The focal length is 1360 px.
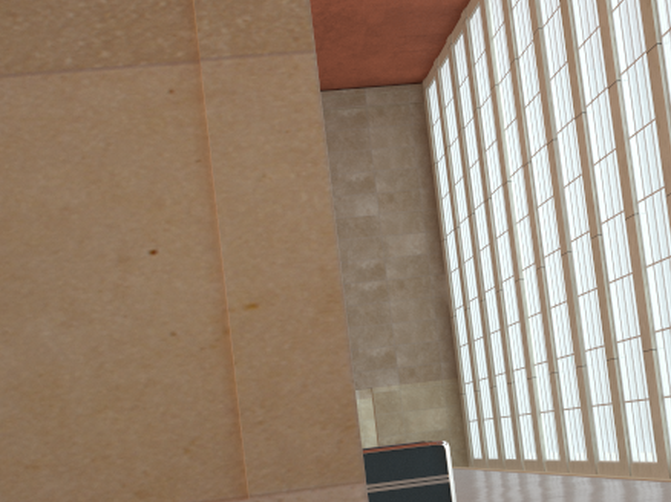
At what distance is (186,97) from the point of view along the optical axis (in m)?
6.52

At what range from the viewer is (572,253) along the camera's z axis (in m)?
40.9

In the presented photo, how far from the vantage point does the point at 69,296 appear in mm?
6330

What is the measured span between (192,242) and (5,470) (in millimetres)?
1337

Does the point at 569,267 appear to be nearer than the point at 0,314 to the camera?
No

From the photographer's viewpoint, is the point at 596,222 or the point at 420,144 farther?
the point at 420,144

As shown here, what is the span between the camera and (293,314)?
638cm

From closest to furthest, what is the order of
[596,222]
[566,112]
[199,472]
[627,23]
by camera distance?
[199,472] → [627,23] → [596,222] → [566,112]

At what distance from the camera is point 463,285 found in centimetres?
5750

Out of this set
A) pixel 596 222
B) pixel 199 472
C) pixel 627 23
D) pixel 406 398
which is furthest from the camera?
pixel 406 398

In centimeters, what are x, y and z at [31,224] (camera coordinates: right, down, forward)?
(-139, -12, 636)

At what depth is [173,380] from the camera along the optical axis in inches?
249

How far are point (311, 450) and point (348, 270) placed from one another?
54827 millimetres

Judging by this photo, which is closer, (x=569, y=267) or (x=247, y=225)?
(x=247, y=225)

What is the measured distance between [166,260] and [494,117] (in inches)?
1705

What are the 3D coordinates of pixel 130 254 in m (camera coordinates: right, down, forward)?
(-0.94, 0.02, 6.38)

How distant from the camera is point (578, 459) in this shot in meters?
42.4

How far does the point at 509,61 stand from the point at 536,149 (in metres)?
3.70

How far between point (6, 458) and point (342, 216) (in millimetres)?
55368

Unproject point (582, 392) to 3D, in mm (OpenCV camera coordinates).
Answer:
(7521, 4304, 40649)

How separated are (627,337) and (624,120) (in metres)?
5.96

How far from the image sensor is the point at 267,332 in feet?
20.9

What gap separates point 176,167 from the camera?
6462 mm
